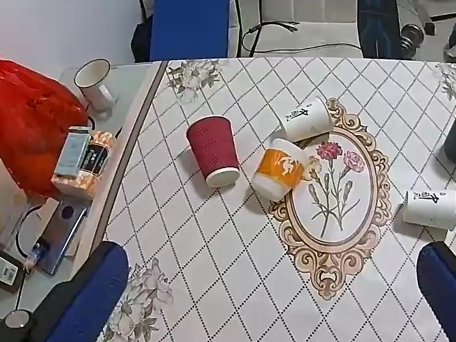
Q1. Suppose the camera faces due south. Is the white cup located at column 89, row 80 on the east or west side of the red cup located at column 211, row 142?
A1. East.

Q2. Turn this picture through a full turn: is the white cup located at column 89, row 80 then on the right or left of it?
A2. Left.

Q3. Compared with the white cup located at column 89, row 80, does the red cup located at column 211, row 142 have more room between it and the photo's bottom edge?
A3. No.

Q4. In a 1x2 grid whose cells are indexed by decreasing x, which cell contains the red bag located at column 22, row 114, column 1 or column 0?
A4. Column 1.

